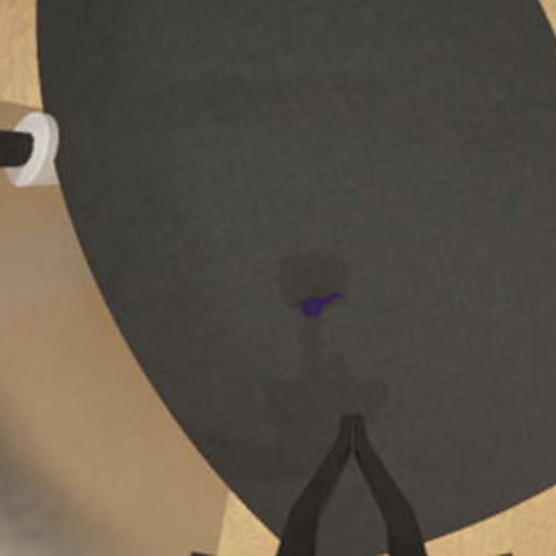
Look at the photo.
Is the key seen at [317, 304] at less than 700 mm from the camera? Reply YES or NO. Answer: YES
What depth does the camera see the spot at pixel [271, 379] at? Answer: 339 mm
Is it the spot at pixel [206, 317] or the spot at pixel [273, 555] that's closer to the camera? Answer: the spot at pixel [206, 317]
